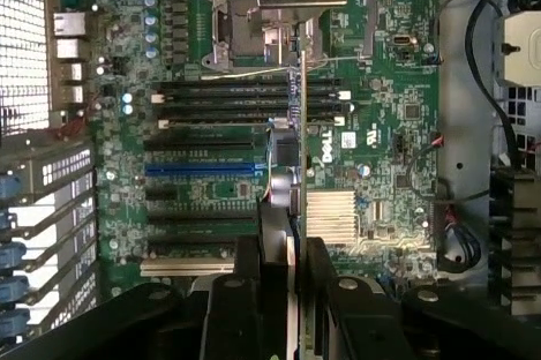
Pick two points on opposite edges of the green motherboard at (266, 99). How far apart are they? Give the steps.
Actual size ≈ 27.7 cm
Endpoints: (95, 105), (437, 94)
Size in the image = √((437 − 95)² + (105 − 94)²) = 342 px
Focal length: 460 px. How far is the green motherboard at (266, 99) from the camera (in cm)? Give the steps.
Distance from the camera = focal length × actual size ÷ size in the image = 460 × 27.7 ÷ 342 = 37.3 cm
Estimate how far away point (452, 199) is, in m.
0.386
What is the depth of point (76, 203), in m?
0.337
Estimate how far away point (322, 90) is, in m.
0.367
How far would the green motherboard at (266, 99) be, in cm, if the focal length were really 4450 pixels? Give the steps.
Distance from the camera = focal length × actual size ÷ size in the image = 4450 × 27.7 ÷ 342 = 360.4 cm
